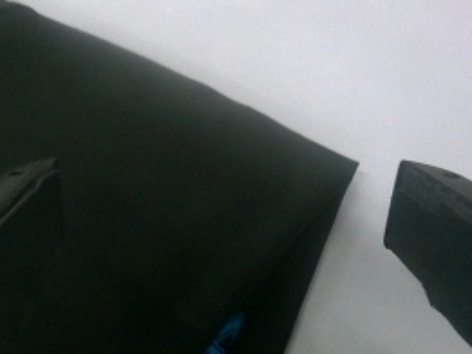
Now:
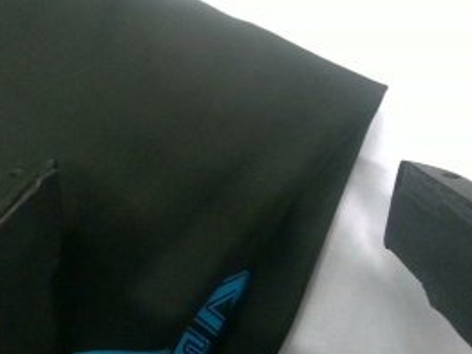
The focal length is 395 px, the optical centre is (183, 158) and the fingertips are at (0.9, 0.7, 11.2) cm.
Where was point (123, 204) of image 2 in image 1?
[123, 245]
